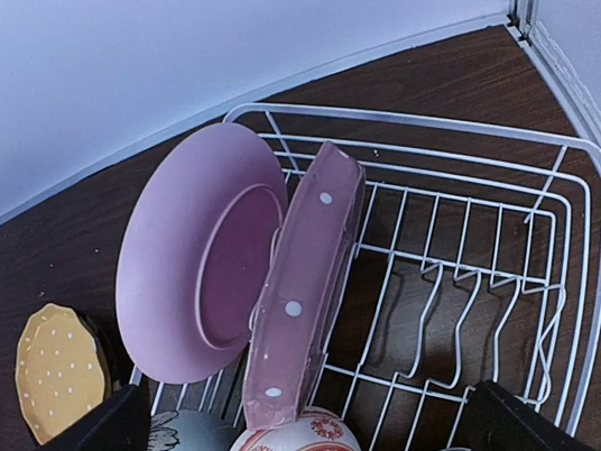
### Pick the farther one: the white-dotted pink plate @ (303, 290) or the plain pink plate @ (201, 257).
The plain pink plate, by depth.

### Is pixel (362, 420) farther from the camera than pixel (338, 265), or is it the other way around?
Pixel (362, 420) is further away.

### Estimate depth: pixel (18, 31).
Roughly 319 millimeters from the viewpoint.

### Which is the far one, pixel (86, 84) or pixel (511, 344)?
It would be pixel (86, 84).

